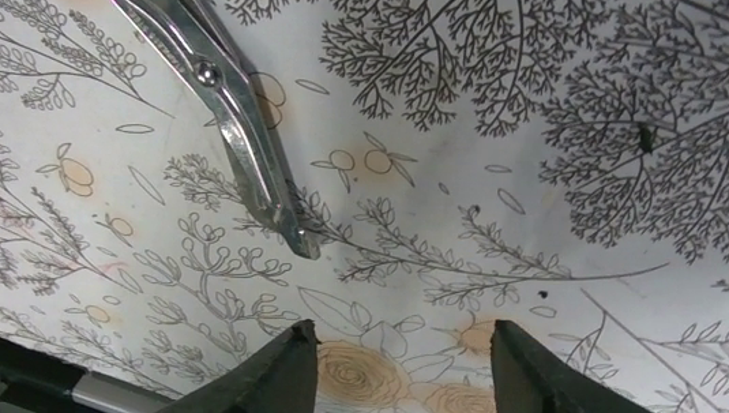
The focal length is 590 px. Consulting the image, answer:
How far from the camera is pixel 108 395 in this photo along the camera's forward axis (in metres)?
0.263

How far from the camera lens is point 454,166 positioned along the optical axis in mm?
138

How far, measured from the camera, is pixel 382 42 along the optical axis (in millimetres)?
124

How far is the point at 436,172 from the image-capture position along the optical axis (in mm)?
140

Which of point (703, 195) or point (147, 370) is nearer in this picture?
point (703, 195)

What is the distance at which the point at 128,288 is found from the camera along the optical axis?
20.4 cm

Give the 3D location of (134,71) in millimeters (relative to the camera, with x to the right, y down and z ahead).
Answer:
(-54, -31, 146)

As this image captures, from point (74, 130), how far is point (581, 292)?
14.1 centimetres

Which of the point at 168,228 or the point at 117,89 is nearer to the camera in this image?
the point at 117,89

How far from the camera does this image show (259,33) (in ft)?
0.428

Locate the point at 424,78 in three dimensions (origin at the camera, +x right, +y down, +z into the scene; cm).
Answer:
(1.3, -2.7, 12.6)

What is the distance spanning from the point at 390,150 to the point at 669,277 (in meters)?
0.076

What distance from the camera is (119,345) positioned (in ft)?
0.762

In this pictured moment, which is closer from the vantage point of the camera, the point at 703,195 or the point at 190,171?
the point at 703,195

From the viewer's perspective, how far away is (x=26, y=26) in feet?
0.480

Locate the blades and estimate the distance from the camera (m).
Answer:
(218, 89), 0.141 m

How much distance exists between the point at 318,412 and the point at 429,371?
0.058 meters

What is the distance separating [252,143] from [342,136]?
0.073ft
